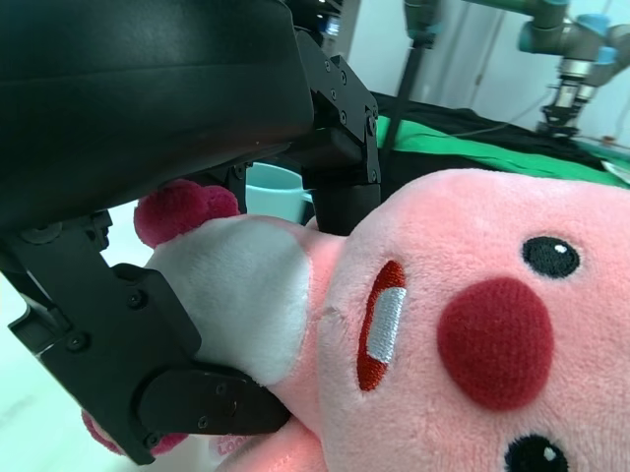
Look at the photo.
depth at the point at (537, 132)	114 centimeters
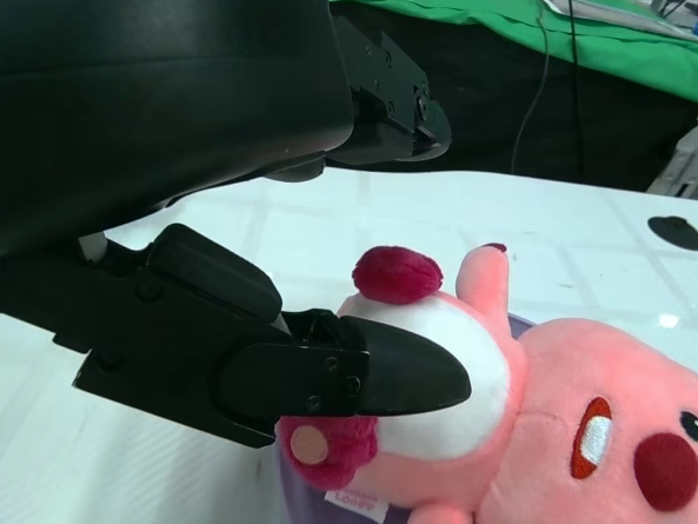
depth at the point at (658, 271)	42 centimeters
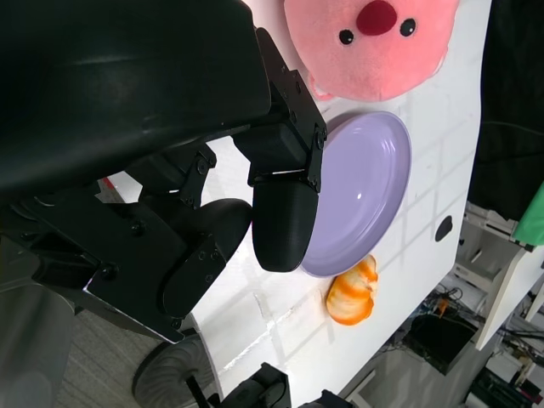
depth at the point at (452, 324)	266 centimeters
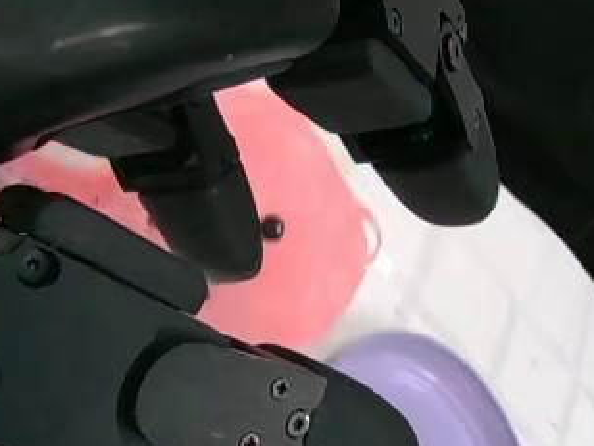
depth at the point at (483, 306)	56 centimeters
